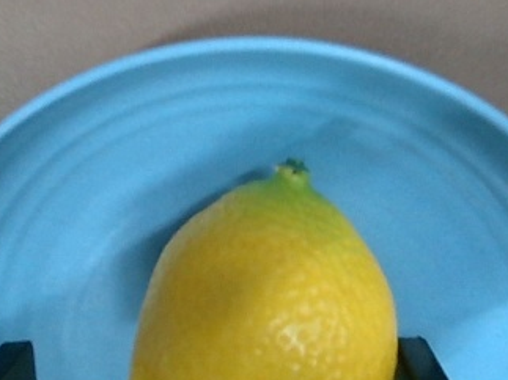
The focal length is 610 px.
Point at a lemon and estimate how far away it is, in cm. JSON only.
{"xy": [261, 344], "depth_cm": 12.0}
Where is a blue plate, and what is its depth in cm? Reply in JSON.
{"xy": [507, 219], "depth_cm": 15.7}
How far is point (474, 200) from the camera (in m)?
0.16
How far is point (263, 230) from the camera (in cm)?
13.2
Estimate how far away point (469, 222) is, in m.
0.16
